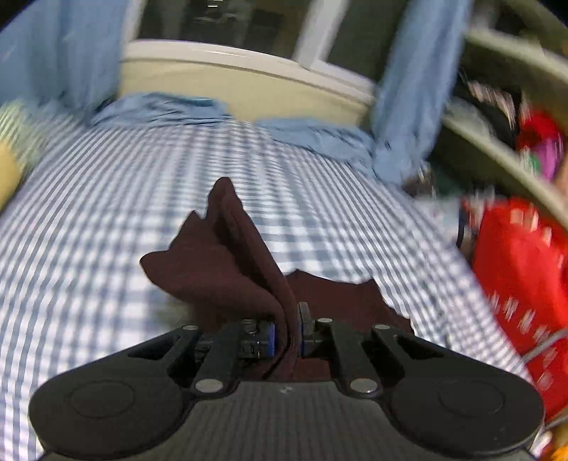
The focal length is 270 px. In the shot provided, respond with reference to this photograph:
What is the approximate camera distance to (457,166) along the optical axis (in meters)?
1.018

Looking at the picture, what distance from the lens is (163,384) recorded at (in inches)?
2.14

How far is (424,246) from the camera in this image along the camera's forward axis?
670 millimetres

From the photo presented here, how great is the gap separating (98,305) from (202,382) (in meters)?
0.347

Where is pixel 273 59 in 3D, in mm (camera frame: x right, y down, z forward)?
(-59, -784, 912)

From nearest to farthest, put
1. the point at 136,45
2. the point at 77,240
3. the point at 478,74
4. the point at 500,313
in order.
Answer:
the point at 77,240 → the point at 500,313 → the point at 136,45 → the point at 478,74

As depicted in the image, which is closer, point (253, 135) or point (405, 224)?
point (405, 224)

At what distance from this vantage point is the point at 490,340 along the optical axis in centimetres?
46.3

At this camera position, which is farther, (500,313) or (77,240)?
(500,313)

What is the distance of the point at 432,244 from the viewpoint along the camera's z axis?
696mm

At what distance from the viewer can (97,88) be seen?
0.601 meters

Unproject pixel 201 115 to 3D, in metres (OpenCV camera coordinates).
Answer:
(-0.321, -0.488, 0.865)

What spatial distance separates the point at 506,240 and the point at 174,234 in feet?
2.545

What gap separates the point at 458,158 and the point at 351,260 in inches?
36.92

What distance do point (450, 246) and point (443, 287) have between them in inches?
8.27

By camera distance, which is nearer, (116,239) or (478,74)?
(116,239)

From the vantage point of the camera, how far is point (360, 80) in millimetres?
1040

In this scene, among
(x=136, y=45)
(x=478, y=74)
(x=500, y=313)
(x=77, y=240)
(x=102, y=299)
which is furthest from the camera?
(x=478, y=74)

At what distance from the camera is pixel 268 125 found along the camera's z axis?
3.296ft

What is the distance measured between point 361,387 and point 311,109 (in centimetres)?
120.6

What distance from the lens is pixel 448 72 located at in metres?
0.756

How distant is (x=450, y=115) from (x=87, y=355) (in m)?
1.365

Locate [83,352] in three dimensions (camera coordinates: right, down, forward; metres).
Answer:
(-0.263, 0.139, 0.243)
